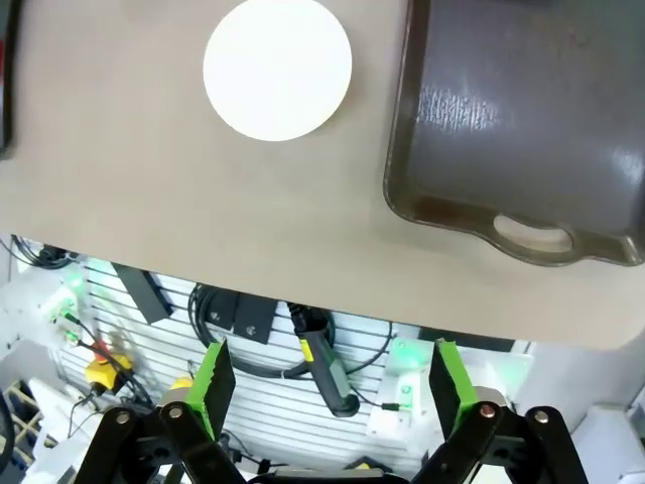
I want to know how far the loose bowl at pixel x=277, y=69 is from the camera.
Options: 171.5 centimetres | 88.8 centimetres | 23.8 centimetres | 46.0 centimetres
23.8 centimetres
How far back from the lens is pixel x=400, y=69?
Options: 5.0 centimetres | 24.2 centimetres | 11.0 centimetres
24.2 centimetres
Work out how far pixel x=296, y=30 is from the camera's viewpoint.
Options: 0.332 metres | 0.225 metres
0.225 metres
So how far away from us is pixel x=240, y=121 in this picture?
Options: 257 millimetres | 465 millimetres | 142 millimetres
257 millimetres
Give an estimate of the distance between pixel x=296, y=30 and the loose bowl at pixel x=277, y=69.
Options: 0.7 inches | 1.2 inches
1.2 inches
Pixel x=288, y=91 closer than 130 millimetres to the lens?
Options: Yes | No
No
